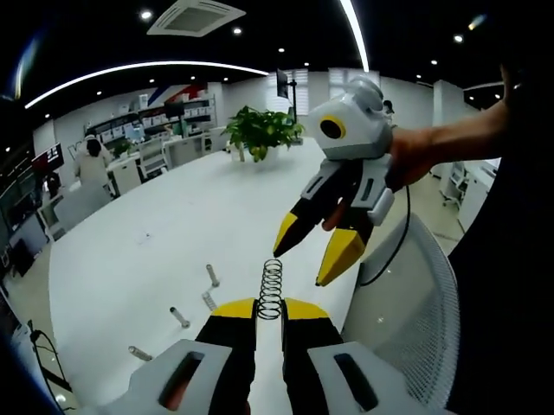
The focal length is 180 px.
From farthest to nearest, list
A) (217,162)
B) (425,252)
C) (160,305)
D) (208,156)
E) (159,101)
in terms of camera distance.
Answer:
(159,101) → (208,156) → (217,162) → (160,305) → (425,252)

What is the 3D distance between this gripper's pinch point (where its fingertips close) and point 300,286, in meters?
0.240

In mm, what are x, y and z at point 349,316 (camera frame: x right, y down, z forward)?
(138, 183, 273)

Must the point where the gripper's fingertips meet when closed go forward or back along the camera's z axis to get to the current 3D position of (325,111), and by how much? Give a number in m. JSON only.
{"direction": "forward", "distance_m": 0.031}

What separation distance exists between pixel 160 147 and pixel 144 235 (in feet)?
8.959

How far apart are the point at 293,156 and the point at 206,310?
1.049 m

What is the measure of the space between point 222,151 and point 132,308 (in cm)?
139.0

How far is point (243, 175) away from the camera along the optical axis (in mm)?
881

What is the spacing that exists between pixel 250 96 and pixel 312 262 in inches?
283.07

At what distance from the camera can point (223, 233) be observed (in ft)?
1.608

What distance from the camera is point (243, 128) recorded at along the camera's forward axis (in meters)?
0.768

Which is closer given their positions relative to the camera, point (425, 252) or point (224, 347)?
point (224, 347)

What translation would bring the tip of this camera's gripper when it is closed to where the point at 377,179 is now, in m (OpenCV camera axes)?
(0.090, -0.091, 0.026)

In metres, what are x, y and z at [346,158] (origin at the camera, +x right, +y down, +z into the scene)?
(0.081, -0.062, 0.181)

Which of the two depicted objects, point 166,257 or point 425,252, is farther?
point 166,257

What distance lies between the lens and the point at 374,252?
0.347 metres

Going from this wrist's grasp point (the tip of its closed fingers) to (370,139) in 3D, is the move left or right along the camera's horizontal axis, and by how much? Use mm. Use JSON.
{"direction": "right", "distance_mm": 85}

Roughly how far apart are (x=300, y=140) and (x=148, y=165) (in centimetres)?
243.2

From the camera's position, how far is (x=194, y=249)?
437mm

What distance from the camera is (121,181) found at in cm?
203.6

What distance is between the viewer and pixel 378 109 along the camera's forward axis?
0.131m

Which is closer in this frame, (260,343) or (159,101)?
(260,343)

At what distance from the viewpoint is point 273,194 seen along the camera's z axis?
686 millimetres

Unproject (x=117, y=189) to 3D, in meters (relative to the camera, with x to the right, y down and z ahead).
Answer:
(-2.367, -0.398, 2.020)

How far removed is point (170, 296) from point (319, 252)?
0.347 m

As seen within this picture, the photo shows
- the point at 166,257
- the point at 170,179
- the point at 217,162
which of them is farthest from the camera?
the point at 217,162

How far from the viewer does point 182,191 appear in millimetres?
765
